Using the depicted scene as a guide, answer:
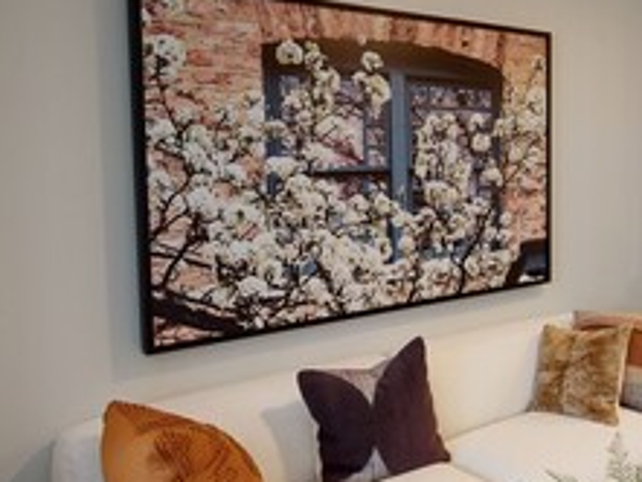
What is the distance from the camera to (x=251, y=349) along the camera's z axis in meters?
2.73

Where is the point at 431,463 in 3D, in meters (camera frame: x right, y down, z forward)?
(0.40, 0.76, 2.56)

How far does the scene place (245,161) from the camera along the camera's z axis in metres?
2.58

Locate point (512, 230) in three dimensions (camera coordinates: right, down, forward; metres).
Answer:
(0.87, -0.04, 3.18)

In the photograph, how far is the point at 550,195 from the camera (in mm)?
3275

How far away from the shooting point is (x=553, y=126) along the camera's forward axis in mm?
3279

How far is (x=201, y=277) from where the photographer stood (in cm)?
256

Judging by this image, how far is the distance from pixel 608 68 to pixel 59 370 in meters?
2.66

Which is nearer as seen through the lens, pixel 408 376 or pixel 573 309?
pixel 408 376

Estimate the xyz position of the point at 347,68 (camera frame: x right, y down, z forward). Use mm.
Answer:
(119, -637, 2730)

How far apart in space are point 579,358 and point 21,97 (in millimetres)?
2130

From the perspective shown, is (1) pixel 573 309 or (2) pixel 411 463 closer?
(2) pixel 411 463

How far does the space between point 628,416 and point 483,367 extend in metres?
0.62

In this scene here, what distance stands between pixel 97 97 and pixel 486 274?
1.64m

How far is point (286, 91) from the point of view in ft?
8.62

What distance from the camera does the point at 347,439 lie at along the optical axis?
2489mm

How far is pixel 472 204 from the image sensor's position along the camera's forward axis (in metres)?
3.05

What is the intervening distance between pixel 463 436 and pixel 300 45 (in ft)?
5.12

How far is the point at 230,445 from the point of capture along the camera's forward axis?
7.10ft

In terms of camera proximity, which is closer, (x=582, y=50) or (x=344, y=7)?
(x=344, y=7)

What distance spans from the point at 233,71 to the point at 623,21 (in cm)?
208
